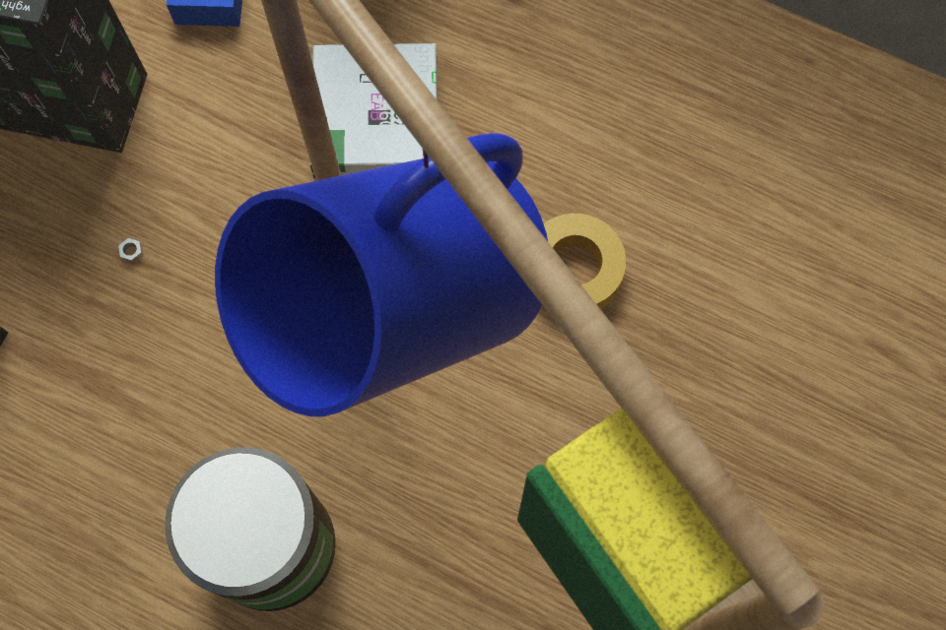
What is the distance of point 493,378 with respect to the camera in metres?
0.757

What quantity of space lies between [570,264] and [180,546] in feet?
0.974

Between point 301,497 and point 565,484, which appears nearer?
point 565,484

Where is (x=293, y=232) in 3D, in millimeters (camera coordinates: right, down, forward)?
(-70, -32, 491)

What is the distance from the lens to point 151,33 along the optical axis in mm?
828

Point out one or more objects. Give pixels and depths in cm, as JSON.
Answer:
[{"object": "mug", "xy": [409, 267], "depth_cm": 43.6}]

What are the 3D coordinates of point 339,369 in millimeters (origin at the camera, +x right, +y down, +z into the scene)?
(-52, 21, 492)

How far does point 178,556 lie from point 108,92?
30.0 cm

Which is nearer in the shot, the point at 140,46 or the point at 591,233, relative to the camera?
the point at 591,233

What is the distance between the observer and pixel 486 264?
46.8cm

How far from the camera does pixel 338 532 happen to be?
0.730m

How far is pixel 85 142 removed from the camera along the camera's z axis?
797 mm

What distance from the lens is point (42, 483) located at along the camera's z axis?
0.739 m

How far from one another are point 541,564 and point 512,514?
33 millimetres

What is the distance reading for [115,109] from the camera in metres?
0.776

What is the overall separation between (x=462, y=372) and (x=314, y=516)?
16.1 cm

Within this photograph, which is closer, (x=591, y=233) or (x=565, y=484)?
(x=565, y=484)

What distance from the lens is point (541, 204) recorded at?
0.791 meters
